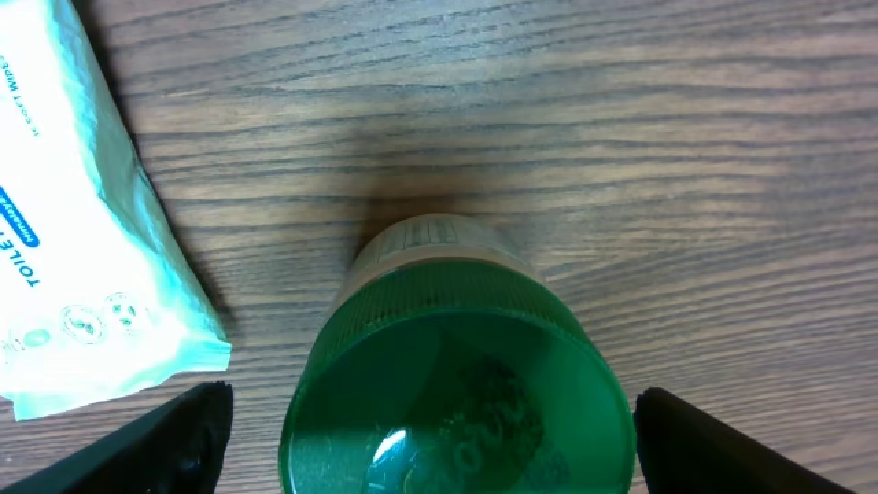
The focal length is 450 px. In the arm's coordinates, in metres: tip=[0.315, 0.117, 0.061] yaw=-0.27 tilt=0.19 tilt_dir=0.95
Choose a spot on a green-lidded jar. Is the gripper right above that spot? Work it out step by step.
Green-lidded jar: pixel (458, 398)
Where the gripper would land: (434, 408)
Error right in the picture ≈ 0.004 m
Error up in the picture ≈ 0.013 m
Picture right, in the arm's axes = (cos(yaw), sin(yaw)) = (cos(-0.27), sin(-0.27)) = (0.964, -0.267)
Picture up, in the arm's axes = (-sin(yaw), cos(yaw)) = (0.267, 0.964)
Move = error right × picture right + error up × picture up = 0.004 × (0.964, -0.267) + 0.013 × (0.267, 0.964) = (0.007, 0.011) m
Goal = tip + move = (0.315, 0.117) + (0.007, 0.011) = (0.322, 0.128) m
Length of the move = √(0.007² + 0.011²) = 0.013 m
Lined up (within 0.02 m)? 0.013 < 0.02, so yes
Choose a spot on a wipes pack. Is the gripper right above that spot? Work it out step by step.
Wipes pack: pixel (111, 323)
Where the gripper would land: (434, 408)
Error right in the picture ≈ -0.099 m
Error up in the picture ≈ -0.002 m
Picture right, in the arm's axes = (cos(yaw), sin(yaw)) = (cos(-0.27), sin(-0.27)) = (0.964, -0.267)
Picture up, in the arm's axes = (-sin(yaw), cos(yaw)) = (0.267, 0.964)
Move = error right × picture right + error up × picture up = -0.099 × (0.964, -0.267) + (-0.002) × (0.267, 0.964) = (-0.096, 0.025) m
Goal = tip + move = (0.315, 0.117) + (-0.096, 0.025) = (0.219, 0.142) m
Length of the move = √((-0.096)² + 0.025²) = 0.099 m
Lined up (within 0.02 m)? 0.099 ≥ 0.02, so no
